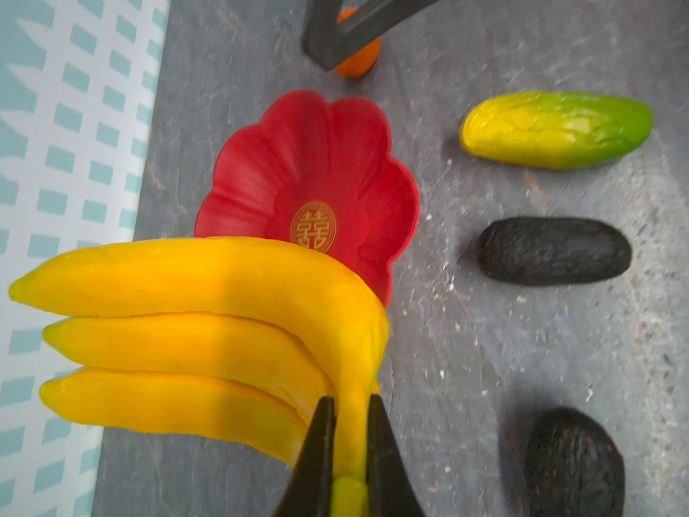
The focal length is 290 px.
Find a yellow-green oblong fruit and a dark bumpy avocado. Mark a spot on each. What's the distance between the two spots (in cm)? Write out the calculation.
Yellow-green oblong fruit: at (546, 130), depth ≈ 20.9 cm
Dark bumpy avocado: at (532, 250), depth ≈ 20.0 cm
Offset in the image plane ≈ 8.3 cm
Depth offset = 20.9 - 20.0 = 0.9 cm
Total distance = √(offset in the image plane² + depth offset²) = √(8.3² + 0.9²) = 8.3 cm
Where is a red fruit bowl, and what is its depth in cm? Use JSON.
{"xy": [311, 184], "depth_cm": 33.4}
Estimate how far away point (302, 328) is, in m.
0.117
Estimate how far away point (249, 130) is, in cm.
32.2
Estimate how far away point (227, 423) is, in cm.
15.1
